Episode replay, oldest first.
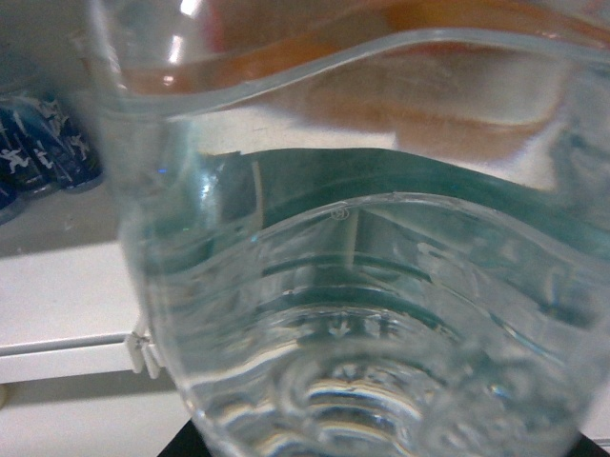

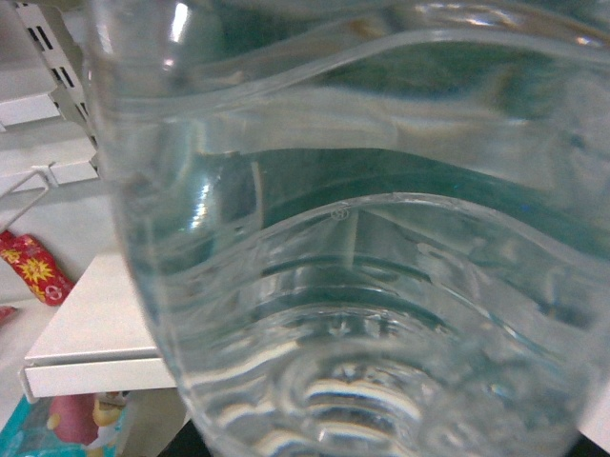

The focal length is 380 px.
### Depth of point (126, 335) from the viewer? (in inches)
~12.9in

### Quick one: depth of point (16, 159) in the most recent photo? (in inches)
~22.7in

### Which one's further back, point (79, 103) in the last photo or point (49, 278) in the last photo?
point (49, 278) in the last photo

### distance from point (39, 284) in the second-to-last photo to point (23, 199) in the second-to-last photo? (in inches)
~8.7in

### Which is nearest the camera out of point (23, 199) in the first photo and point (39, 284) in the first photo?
point (39, 284) in the first photo

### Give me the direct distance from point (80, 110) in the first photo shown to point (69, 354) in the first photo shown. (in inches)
~14.4in

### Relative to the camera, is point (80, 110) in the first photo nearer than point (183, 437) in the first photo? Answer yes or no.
no

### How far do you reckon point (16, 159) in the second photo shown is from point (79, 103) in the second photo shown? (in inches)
~5.7in

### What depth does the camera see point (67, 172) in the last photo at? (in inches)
~22.4in

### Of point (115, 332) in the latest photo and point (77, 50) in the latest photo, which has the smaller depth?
point (115, 332) in the latest photo

